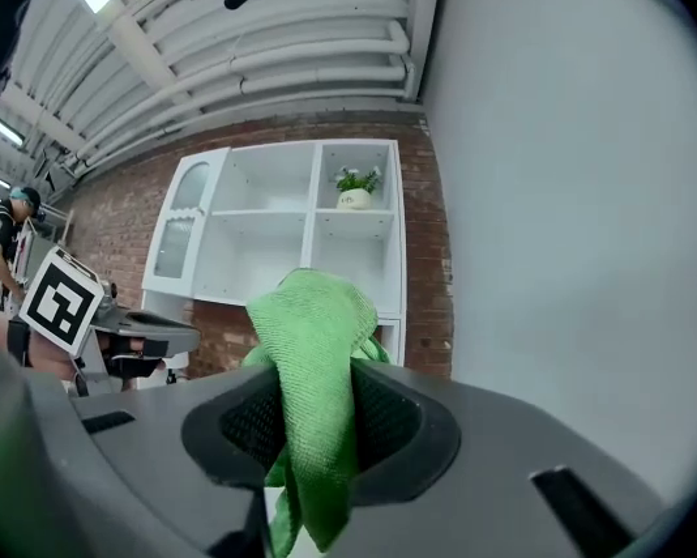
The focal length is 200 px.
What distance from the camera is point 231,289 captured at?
0.803 m

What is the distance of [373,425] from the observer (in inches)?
3.46

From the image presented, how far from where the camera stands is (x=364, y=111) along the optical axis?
1.073 m

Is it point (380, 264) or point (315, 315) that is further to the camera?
point (380, 264)

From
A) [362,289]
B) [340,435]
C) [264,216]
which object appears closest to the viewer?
[340,435]

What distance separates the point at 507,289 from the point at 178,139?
95.37 inches

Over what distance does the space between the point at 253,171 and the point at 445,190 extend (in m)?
0.979

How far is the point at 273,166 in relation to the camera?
0.782 meters

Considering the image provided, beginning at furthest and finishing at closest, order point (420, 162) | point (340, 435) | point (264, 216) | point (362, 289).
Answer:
point (420, 162) → point (362, 289) → point (264, 216) → point (340, 435)

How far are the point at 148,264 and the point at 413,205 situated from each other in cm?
126.2

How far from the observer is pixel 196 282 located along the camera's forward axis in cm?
58.2

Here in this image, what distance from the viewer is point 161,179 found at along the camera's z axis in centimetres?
104.0

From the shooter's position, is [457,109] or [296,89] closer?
[457,109]

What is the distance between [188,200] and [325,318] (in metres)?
0.902

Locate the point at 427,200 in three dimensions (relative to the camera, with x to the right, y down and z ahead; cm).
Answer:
(41.9, -40.3, 95.9)

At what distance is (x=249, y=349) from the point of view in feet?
2.769

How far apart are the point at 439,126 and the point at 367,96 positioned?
0.526 metres

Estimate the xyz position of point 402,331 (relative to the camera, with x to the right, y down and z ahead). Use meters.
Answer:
(0.155, 0.149, 0.552)

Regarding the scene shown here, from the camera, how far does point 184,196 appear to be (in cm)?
63.3

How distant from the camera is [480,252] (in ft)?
2.229

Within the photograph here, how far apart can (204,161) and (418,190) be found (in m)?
1.064

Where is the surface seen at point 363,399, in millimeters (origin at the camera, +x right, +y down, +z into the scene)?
(9, 65, 98)

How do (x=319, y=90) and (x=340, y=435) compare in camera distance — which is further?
(x=319, y=90)
